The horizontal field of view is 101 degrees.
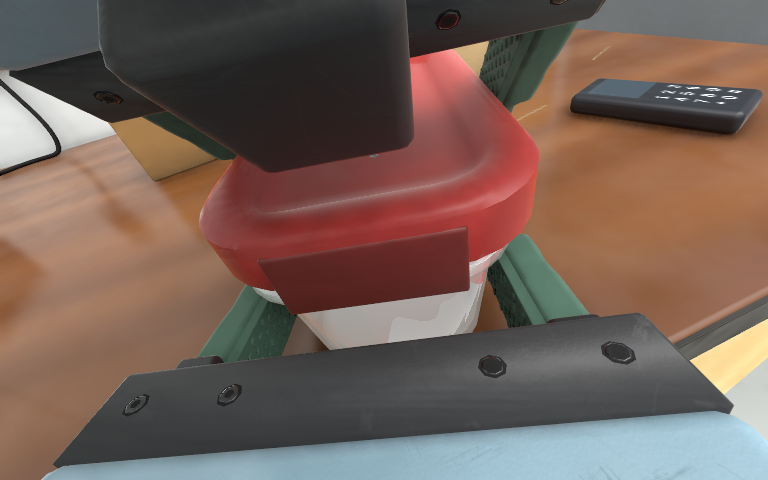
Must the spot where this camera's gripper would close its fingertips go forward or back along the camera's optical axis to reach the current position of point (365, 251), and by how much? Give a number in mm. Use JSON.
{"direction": "back", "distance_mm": 80}

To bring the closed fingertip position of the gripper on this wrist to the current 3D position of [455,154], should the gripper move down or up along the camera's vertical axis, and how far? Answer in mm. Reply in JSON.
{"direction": "up", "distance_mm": 26}

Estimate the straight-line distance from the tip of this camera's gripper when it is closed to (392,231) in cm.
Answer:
8.3

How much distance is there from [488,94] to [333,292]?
0.285 ft

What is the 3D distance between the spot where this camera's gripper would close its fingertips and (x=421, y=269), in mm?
76

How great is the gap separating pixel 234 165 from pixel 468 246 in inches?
3.31

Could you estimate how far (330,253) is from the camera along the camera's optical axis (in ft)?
0.241

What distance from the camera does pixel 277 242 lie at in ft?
0.239

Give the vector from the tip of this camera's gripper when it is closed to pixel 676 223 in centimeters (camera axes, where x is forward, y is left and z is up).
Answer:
(0.7, -14.5, 0.9)

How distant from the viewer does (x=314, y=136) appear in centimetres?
5.1

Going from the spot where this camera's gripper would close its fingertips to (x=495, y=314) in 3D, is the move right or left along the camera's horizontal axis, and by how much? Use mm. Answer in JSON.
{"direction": "right", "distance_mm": 48}

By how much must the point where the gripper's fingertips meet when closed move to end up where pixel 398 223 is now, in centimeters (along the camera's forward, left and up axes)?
(-8.3, -0.1, 0.4)

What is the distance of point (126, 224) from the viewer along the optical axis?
0.904ft

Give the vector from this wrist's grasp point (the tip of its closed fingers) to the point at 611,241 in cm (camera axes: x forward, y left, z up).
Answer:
(0.7, -11.2, 0.0)

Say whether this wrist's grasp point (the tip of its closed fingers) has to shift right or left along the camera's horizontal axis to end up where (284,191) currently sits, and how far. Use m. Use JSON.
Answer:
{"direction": "left", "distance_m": 0.032}

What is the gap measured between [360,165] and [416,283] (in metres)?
0.042

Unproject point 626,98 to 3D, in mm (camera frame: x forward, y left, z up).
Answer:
(236, -180, 105)

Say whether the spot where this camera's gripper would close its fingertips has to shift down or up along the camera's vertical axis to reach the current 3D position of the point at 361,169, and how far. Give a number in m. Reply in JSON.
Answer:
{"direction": "up", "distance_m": 0.022}

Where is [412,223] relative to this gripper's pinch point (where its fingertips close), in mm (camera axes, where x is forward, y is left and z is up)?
(-84, -4, 4)

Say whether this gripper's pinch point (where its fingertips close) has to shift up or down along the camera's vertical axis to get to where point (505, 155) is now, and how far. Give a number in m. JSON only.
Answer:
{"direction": "up", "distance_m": 0.022}
